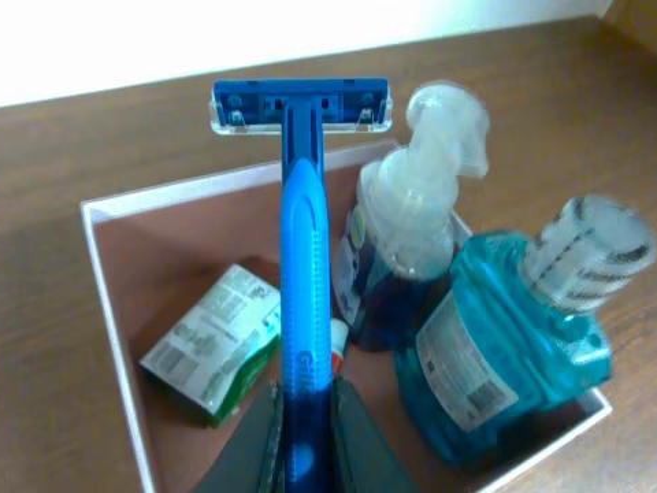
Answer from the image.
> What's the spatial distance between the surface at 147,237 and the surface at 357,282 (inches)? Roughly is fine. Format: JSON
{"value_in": 5}
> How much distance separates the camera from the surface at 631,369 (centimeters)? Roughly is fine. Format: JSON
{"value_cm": 33}
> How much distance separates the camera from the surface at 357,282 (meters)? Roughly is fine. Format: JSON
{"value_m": 0.26}
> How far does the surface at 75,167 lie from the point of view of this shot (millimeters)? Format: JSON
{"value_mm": 358}
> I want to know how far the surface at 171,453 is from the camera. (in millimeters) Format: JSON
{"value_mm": 241}
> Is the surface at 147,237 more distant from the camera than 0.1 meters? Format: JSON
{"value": true}
